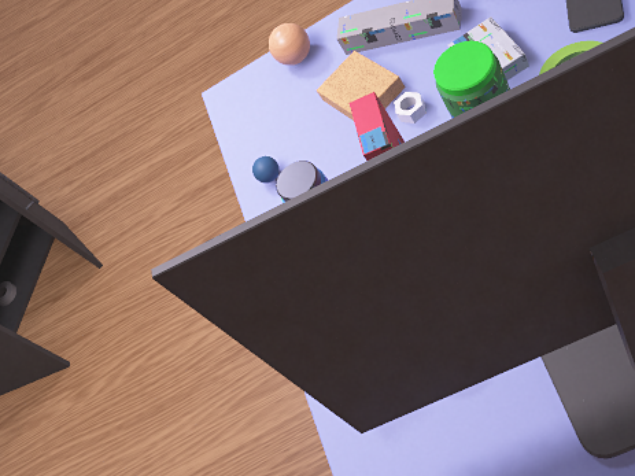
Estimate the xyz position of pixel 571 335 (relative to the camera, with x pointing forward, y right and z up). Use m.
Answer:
(0.784, 0.241, -0.092)

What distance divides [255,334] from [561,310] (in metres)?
0.283

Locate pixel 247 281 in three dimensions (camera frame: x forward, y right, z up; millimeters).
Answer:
(587, -49, -31)

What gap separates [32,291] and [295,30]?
1.404 metres

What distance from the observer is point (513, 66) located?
43.79 inches

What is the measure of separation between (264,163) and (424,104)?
24.5cm

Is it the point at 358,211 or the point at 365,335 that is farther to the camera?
the point at 365,335

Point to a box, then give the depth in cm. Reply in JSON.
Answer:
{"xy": [399, 22], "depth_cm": 121.4}

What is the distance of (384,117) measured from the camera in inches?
39.15

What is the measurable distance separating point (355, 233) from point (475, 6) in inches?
29.99

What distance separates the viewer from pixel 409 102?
3.855 feet

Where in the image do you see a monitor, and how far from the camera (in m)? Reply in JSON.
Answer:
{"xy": [525, 239], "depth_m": 0.631}

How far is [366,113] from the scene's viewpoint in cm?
98.6

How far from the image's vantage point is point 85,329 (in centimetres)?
219.8

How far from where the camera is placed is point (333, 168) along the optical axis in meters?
1.188

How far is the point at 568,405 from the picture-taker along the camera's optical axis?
2.887 ft

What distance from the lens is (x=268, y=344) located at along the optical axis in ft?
2.174

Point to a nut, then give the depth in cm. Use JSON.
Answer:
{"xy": [408, 102], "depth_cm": 117.4}
